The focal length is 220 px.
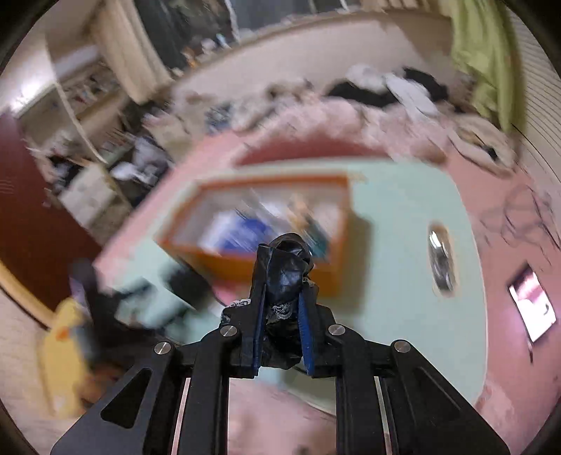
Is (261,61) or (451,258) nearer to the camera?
(451,258)

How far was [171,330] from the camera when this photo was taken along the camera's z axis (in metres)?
0.282

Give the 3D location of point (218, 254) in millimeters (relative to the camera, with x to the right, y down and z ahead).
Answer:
(-94, 30, 319)

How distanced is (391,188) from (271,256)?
40.7 centimetres

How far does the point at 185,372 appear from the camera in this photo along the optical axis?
0.066m

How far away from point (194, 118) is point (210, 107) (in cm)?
25.8

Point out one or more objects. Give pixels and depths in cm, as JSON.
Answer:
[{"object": "mint-green tabletop", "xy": [403, 224], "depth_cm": 35.3}, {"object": "crumpled black bag", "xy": [287, 266], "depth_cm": 11.6}]

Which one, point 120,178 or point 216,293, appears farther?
point 120,178

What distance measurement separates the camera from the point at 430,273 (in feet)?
0.901

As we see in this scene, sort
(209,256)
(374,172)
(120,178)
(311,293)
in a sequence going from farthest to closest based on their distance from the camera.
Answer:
1. (120,178)
2. (374,172)
3. (209,256)
4. (311,293)

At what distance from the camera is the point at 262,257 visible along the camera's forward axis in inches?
4.84

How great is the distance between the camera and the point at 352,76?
1020 mm

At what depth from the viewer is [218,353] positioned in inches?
2.65

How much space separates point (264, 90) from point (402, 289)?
156.2 cm

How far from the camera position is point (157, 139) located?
1575 millimetres

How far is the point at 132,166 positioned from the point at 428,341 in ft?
7.476

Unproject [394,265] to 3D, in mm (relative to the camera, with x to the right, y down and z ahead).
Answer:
(184, 49, 310)

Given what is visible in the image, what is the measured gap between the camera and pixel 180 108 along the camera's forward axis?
5.449 feet
